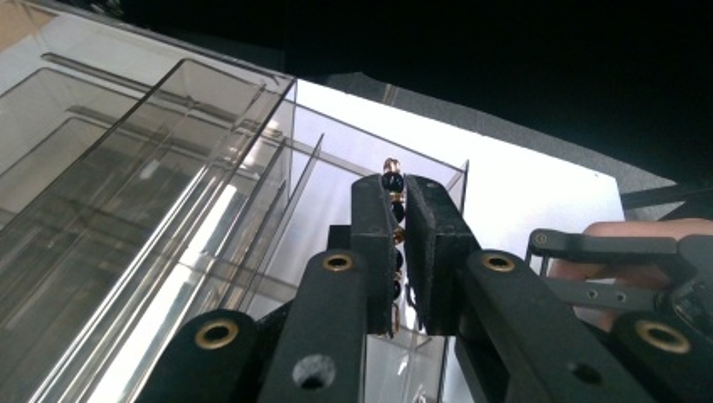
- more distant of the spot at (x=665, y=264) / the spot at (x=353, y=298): The spot at (x=665, y=264)
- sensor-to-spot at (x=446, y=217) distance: 0.084 metres
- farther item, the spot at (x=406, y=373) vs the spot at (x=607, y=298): The spot at (x=406, y=373)
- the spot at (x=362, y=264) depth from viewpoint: 0.074 metres
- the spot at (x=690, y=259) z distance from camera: 0.142 metres
